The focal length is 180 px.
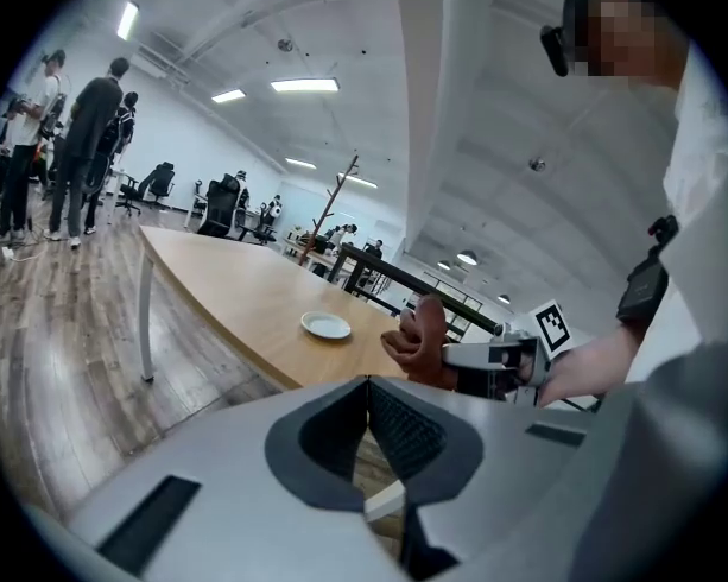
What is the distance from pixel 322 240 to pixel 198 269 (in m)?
2.060

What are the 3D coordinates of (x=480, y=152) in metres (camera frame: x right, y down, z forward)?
(2.043, -2.414, 2.319)

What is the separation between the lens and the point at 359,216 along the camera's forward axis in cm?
525.0

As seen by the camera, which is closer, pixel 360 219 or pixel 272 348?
pixel 272 348

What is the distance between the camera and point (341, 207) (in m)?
5.266

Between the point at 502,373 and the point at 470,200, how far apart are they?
15.190ft

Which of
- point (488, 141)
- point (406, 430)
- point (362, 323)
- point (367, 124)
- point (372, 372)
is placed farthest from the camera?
point (367, 124)

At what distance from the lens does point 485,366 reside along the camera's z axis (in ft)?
0.575

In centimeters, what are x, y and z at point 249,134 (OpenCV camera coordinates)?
(-327.4, -445.3, 358.2)

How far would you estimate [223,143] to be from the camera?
3222 mm

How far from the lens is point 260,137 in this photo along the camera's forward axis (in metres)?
3.842

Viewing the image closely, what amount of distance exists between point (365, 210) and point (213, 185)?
4.365 metres

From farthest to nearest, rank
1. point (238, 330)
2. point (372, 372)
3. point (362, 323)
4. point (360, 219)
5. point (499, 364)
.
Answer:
point (360, 219) > point (362, 323) > point (372, 372) > point (238, 330) > point (499, 364)

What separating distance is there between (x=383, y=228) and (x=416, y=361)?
540.5 centimetres

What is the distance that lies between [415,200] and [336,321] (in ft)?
9.028

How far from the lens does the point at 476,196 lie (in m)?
3.324

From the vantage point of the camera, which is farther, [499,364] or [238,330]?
[238,330]

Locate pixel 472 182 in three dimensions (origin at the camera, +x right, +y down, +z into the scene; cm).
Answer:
(226.2, -226.2, 305.1)

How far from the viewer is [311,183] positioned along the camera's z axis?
509.6 cm

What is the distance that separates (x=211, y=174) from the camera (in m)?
3.417

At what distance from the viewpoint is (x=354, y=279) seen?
3.864 ft

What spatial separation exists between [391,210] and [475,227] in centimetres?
244.9

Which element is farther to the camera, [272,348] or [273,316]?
[273,316]
